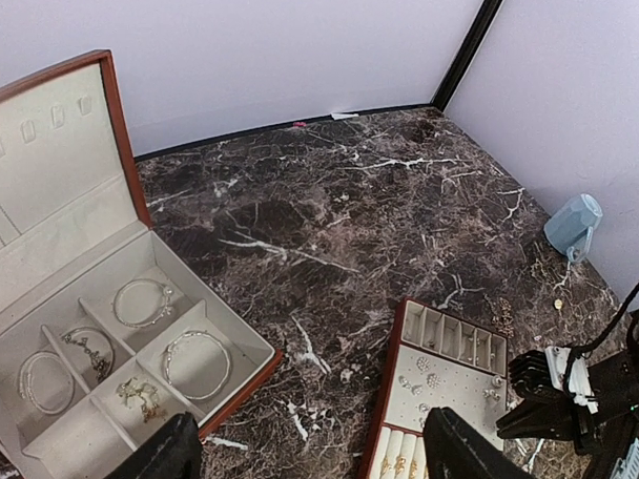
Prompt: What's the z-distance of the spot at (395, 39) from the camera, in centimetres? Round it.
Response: 62 centimetres

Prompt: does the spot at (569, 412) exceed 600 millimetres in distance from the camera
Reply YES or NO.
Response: NO

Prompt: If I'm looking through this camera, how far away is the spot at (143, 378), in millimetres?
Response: 278 millimetres

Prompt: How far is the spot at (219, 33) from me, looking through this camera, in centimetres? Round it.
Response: 41 centimetres

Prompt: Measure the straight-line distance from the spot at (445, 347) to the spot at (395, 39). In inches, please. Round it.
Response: 22 inches

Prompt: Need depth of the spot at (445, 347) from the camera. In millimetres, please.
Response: 376 millimetres

